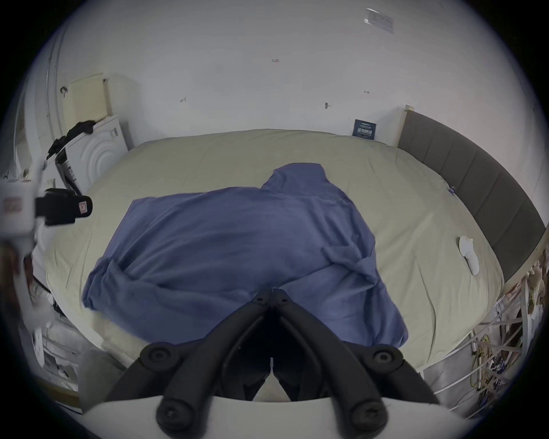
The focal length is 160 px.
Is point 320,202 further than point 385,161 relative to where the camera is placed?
No

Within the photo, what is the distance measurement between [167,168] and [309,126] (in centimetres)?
88.6

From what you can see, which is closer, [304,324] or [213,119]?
[304,324]

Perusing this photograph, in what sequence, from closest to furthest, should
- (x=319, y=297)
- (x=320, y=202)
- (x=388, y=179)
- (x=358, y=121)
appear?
1. (x=319, y=297)
2. (x=320, y=202)
3. (x=388, y=179)
4. (x=358, y=121)

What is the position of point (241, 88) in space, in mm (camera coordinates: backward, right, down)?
(-791, -208, -825)

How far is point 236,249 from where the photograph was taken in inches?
11.44

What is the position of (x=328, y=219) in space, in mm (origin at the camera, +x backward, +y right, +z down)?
(-340, 118, -1)

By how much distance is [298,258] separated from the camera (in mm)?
275

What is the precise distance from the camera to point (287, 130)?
0.88 meters

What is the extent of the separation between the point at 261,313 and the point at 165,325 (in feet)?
0.68

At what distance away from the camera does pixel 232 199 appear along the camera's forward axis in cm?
39.3

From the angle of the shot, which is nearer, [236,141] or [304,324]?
[304,324]

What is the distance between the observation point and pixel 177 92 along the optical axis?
2.508ft

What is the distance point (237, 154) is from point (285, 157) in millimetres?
192

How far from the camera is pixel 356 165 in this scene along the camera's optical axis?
1.821 feet

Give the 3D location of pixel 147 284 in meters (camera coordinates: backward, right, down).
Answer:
(-0.211, -0.219, 0.111)

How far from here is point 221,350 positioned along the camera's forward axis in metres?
0.05

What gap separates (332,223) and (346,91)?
39.31 inches

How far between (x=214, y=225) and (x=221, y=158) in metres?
0.35

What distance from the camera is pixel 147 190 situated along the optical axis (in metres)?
0.44

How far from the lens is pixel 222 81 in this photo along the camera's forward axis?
74.9 cm

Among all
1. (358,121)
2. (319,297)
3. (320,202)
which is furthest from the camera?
(358,121)

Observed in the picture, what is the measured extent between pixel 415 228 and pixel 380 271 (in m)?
0.21
